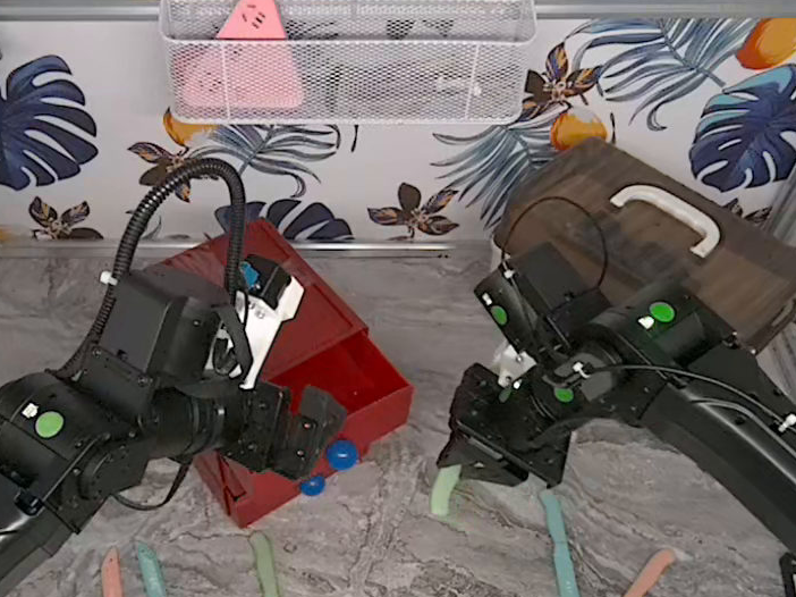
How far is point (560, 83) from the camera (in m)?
1.07
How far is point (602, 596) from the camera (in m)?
0.92
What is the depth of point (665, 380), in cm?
49.8
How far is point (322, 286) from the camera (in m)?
0.89
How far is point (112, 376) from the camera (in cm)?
50.8
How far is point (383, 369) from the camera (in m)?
0.84
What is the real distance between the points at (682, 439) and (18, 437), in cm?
38.9
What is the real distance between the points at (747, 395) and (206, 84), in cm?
64.5
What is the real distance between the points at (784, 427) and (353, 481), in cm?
58.0
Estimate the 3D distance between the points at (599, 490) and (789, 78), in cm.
57.2
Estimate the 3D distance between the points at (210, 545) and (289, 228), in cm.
51.1
